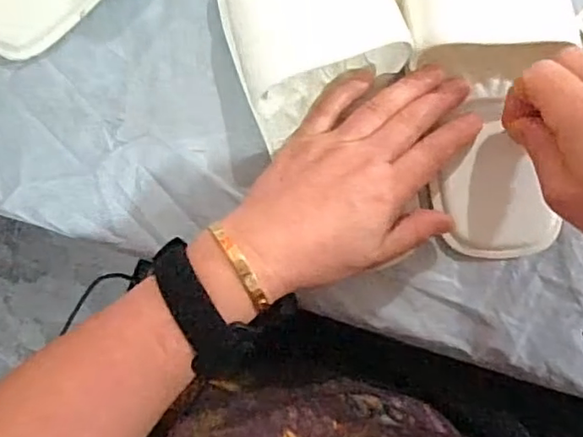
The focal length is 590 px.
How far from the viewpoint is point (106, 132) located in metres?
0.373

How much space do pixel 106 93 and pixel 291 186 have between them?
5.71 inches

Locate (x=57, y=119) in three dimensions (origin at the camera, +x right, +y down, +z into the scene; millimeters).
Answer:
(-156, -67, 374)

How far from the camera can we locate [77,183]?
1.240 feet

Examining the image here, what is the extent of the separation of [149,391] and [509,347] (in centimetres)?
22.5

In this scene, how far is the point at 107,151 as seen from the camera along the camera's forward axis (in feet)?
1.226

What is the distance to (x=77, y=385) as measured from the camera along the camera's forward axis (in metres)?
0.295

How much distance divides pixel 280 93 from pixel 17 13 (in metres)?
0.179

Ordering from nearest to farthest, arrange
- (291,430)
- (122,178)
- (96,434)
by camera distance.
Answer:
1. (96,434)
2. (291,430)
3. (122,178)

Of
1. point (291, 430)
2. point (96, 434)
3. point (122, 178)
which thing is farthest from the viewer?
point (122, 178)

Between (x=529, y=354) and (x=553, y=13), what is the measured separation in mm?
209

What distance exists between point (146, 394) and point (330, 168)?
15.3cm

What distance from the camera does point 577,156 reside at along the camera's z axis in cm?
29.7

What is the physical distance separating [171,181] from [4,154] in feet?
0.373

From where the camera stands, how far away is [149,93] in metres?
0.372

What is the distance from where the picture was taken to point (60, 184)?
0.378 meters

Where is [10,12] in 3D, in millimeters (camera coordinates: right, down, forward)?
(-183, -135, 356)

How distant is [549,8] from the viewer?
1.163 feet

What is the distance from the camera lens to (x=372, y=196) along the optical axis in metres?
0.325

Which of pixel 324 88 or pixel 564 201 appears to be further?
pixel 324 88

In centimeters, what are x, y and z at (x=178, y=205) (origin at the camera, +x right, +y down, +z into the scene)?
(-7.5, -1.0, 38.0)

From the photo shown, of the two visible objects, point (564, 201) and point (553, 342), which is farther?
point (553, 342)
